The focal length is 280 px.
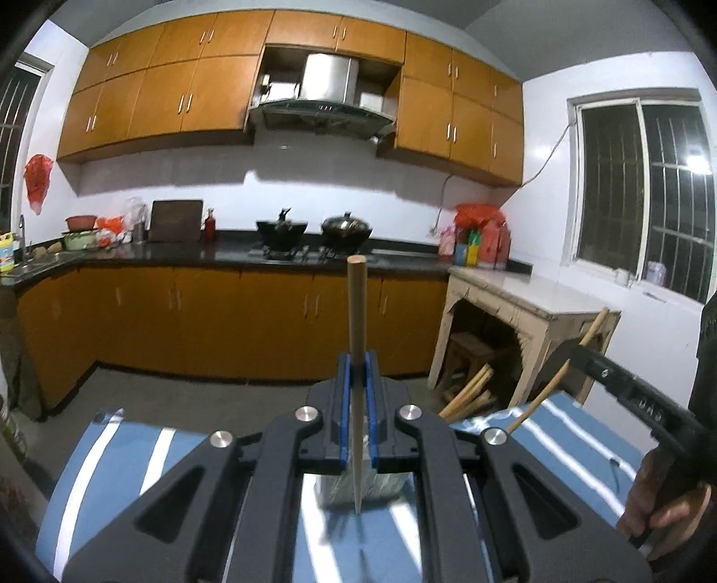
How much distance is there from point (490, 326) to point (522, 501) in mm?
1820

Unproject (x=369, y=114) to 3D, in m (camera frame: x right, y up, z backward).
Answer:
(0.069, 1.014, -1.332)

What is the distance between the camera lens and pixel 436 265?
1.706 meters

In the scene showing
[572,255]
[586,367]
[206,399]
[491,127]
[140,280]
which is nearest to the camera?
[586,367]

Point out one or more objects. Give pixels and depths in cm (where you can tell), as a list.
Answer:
- white side table (529, 292)
- wooden chopstick (357, 314): 10.2 cm
- grey holder (386, 489): 32.3 cm
- blue striped tablecloth (126, 458)

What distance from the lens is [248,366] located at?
146.5 centimetres

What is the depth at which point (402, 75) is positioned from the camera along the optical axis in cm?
135.3

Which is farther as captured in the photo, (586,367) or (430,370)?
(430,370)

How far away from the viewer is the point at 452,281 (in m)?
1.505

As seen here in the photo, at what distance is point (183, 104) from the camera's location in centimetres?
109.3

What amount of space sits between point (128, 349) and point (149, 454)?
1.399 meters

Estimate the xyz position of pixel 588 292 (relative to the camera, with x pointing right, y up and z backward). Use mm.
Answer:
(1449, 1, -1281)

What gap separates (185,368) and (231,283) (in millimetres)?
635

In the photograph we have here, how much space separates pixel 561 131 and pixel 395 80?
4.092 ft

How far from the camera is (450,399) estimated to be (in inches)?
57.62

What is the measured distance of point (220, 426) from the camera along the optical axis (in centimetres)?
112.6

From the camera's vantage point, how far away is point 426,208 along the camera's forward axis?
2039mm

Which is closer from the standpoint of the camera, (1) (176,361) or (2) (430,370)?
(1) (176,361)
